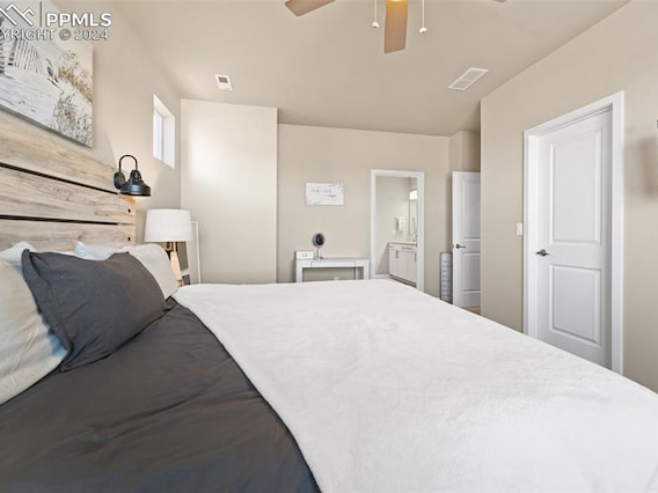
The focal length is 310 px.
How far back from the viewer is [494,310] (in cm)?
329

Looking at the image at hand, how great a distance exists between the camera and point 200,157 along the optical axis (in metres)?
3.75

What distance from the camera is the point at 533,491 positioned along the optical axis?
1.81 feet

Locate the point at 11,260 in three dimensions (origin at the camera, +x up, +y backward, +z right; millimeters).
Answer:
(-43, -935, -941)

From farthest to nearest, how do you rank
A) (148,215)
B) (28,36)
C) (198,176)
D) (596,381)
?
(198,176)
(148,215)
(28,36)
(596,381)

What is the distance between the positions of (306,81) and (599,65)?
2.45 metres

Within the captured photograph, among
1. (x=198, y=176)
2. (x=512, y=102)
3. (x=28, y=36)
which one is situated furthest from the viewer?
(x=198, y=176)

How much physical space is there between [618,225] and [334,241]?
3.13 meters

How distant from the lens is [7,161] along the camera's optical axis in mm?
1181

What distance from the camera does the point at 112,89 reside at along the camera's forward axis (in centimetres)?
210

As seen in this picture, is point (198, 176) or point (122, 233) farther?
point (198, 176)

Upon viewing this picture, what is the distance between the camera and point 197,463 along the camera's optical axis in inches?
20.9

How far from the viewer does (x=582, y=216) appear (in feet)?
8.03

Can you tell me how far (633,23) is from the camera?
6.55 ft

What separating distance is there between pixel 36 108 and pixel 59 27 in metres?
0.51

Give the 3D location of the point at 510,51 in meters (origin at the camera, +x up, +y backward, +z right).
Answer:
(1.65, -2.55, 1.54)

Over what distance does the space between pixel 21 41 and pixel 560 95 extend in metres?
3.45

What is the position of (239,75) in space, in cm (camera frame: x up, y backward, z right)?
(169, -305, -88)

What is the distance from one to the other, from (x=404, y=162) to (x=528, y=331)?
116 inches

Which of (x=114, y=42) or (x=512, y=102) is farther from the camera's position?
(x=512, y=102)

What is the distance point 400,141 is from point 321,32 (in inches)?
104

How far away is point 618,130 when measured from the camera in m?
2.08

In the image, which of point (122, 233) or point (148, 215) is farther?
point (148, 215)
